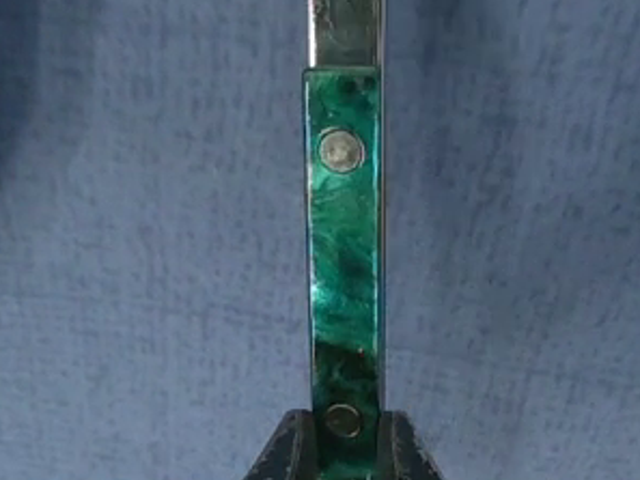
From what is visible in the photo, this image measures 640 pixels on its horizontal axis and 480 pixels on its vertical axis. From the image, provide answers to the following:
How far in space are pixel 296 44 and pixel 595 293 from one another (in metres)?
0.07

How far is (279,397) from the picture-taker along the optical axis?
19.4 cm

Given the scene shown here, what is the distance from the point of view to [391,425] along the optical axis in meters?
0.13

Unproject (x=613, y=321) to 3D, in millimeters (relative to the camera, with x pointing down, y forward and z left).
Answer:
(16, 166, -59)

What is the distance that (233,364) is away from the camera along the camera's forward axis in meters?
0.19

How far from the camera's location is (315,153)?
0.13 meters

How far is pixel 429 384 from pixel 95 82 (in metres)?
0.09

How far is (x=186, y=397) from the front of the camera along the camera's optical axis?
20.0 cm

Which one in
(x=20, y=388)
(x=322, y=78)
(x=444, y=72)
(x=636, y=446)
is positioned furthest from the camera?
(x=20, y=388)

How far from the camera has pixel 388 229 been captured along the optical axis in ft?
0.55

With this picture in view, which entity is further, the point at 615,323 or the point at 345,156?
the point at 615,323

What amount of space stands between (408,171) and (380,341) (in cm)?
3.9

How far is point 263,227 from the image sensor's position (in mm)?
173

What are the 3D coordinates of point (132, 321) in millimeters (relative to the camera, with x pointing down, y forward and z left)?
(19, 192, 42)

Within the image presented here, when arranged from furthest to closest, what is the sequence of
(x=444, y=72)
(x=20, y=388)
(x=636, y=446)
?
(x=20, y=388), (x=636, y=446), (x=444, y=72)

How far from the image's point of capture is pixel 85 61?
16.4 cm

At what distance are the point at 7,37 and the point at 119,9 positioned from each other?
24 mm

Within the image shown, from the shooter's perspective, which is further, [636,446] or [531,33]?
[636,446]

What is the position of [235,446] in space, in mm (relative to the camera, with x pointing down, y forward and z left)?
(51, 204, 20)

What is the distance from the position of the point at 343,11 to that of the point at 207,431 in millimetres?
117

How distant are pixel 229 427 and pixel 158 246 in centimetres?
5.0

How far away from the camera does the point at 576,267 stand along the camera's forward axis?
162mm
